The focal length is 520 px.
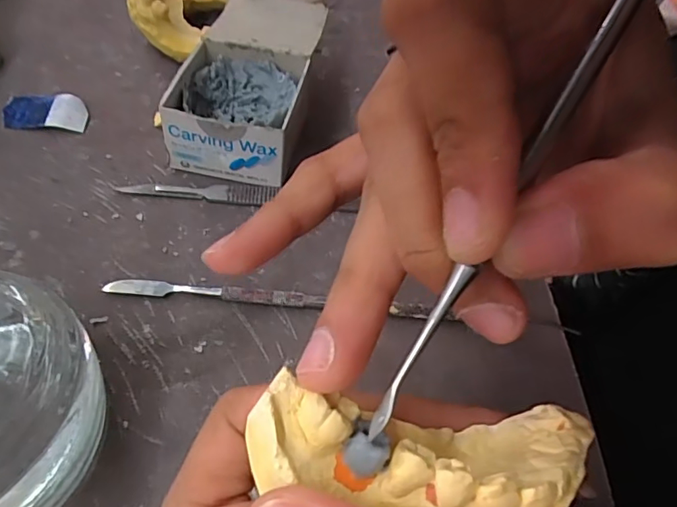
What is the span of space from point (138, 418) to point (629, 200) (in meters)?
0.149

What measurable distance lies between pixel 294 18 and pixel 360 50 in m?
0.055

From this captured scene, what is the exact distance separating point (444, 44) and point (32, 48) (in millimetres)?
277

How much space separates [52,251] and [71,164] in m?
0.051

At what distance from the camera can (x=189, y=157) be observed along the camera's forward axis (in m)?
0.223

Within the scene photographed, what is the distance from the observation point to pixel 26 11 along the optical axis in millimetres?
293

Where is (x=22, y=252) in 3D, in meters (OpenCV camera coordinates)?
(-0.126, 0.000, 0.195)

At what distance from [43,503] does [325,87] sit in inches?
8.98

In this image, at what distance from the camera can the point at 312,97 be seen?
271mm

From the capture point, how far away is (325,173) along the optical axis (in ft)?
0.422

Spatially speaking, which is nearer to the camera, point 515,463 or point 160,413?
point 515,463

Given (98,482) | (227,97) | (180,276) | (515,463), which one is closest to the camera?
(515,463)

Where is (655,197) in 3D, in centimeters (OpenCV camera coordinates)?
(4.9, -0.9, 8.6)

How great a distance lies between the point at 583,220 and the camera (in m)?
0.089

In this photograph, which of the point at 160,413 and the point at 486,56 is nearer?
the point at 486,56

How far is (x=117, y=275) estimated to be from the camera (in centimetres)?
19.5

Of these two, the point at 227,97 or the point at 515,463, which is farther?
the point at 227,97

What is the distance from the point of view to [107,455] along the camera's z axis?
0.157m

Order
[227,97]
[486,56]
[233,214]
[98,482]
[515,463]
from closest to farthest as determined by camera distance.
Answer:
[486,56] < [515,463] < [98,482] < [233,214] < [227,97]

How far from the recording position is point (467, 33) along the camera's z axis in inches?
3.28

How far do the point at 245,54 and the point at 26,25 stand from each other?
0.502ft

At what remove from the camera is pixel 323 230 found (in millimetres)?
222

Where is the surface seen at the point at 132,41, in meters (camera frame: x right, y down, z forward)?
(-0.121, -0.125, 0.287)
